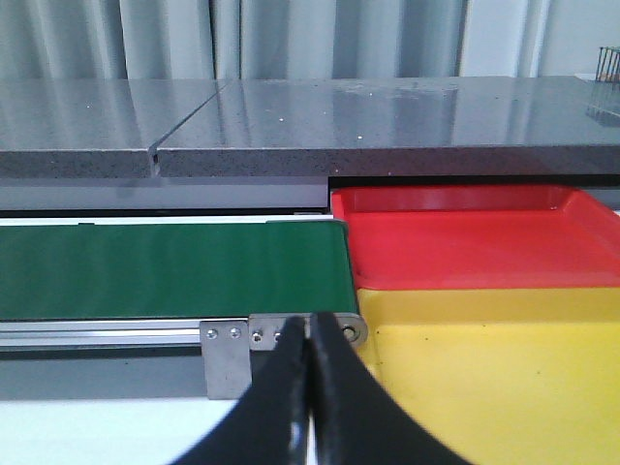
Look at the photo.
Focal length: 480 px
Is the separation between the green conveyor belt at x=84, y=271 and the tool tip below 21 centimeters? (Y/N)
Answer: N.
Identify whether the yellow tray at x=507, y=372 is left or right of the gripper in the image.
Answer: Right.
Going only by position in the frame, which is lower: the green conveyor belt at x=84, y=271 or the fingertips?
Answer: The fingertips.
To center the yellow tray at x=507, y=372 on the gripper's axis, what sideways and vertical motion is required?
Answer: Right: 5.8 inches; down: 6.5 inches.
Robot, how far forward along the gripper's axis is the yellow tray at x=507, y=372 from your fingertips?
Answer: 8.1 inches.
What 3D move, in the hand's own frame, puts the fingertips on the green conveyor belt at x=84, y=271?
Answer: Left: 7.2 inches; down: 4.0 inches; forward: 9.7 inches.
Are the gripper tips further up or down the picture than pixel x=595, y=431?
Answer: Up.
